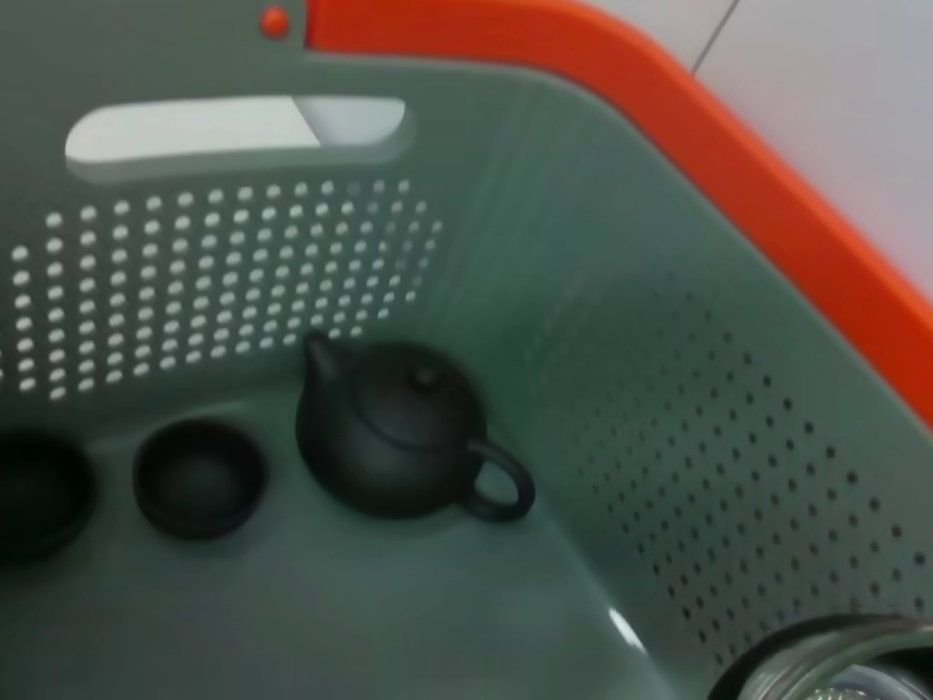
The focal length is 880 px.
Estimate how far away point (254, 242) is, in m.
0.318
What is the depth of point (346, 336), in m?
0.387
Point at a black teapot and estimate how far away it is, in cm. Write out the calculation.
Pixel: (389, 426)
Endpoints: (409, 516), (427, 351)
Span in the image = sqrt((427 - 409)^2 + (516 - 351)^2) = 166 px
Physical span ≈ 6.9 cm
Distance = focal length * physical span / span in the image = 880 * 6.9 / 166 = 36.6 cm
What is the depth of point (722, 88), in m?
0.305
